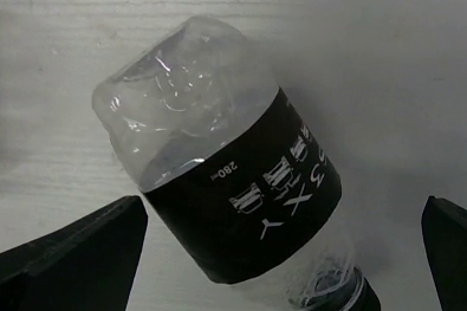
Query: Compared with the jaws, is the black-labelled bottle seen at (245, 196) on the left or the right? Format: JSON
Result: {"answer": "left"}
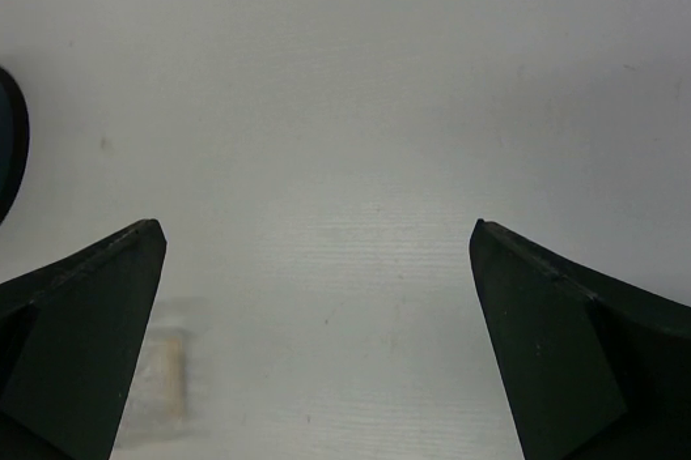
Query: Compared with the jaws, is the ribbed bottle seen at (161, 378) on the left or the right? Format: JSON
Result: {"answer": "left"}
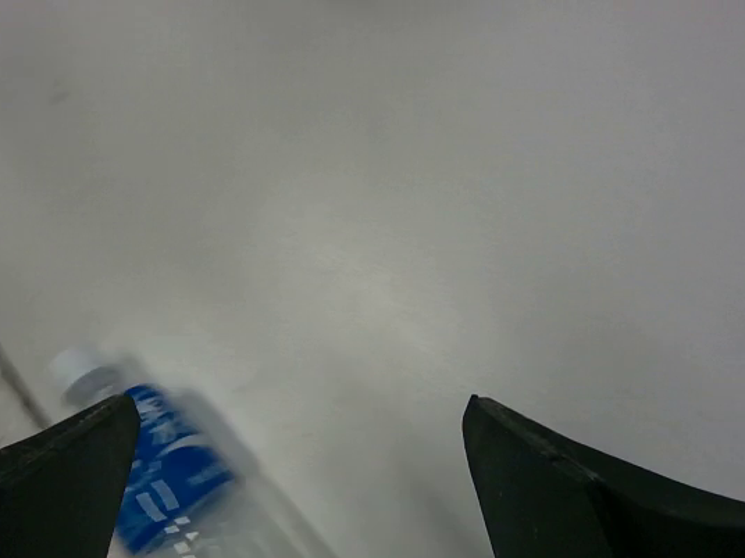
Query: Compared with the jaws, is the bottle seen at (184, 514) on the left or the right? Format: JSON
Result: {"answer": "left"}
